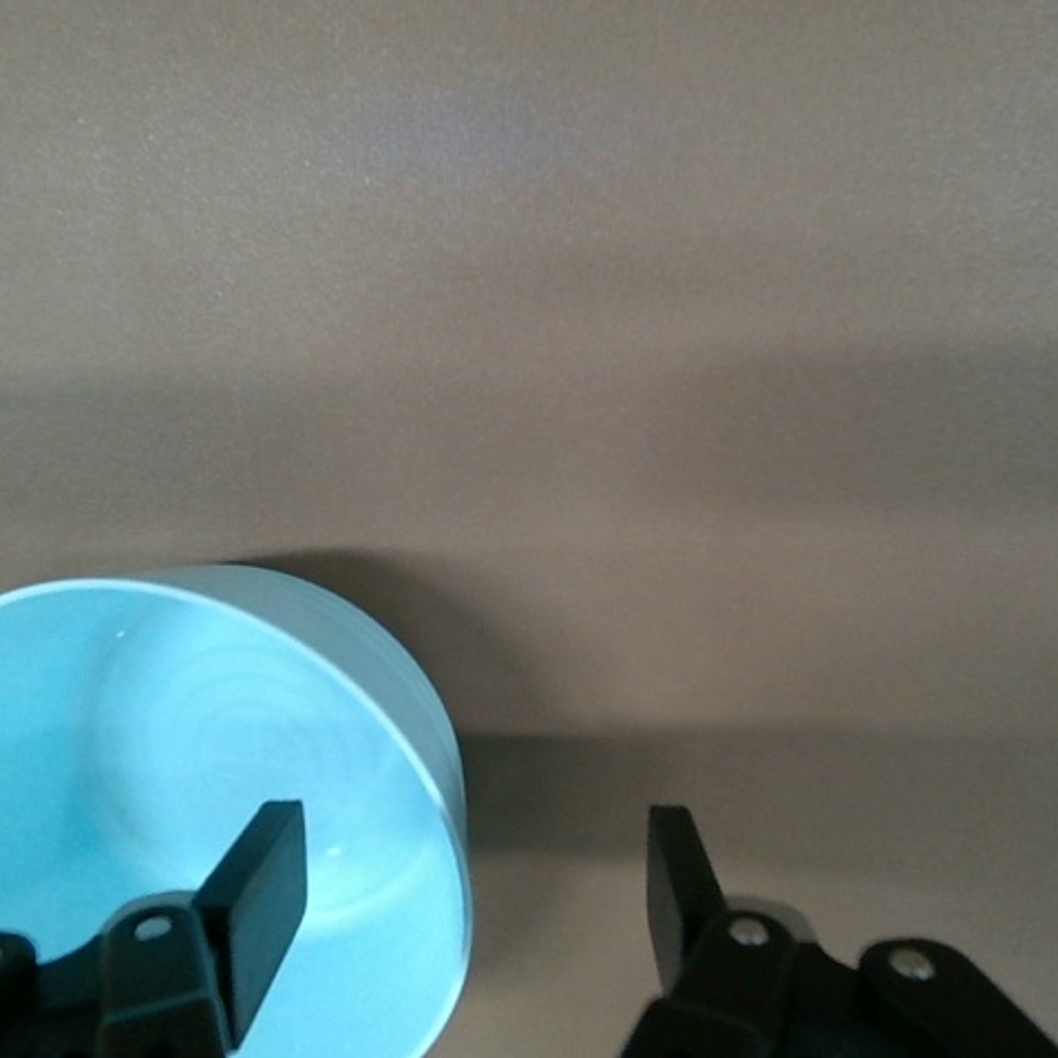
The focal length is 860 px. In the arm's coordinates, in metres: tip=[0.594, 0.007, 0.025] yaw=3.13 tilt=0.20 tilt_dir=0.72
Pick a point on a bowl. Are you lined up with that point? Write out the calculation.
Bowl: pixel (160, 796)
Spot straight below the gripper: (481, 844)
Gap right in the picture ≈ -0.082 m
Gap up in the picture ≈ -0.010 m, after correcting for the viewing angle (in raw pixels, the point is above the landing spot)
Picture right, in the arm's axes = (cos(yaw), sin(yaw)) = (cos(3.13), sin(3.13)) = (-1.000, 0.012)
Picture up, in the arm's axes = (-sin(yaw), cos(yaw)) = (-0.012, -1.000)
Move = gap right * picture right + gap up * picture up = -0.082 * (-1.000, 0.012) + (-0.010) * (-0.012, -1.000) = (0.082, 0.009) m
New position = tip + move = (0.594, 0.007) + (0.082, 0.009) = (0.676, 0.016) m
Length of the move = sqrt(0.082^2 + 0.009^2) = 0.082 m
Lined up (within 0.02 m)? 0.082 >= 0.02, so no
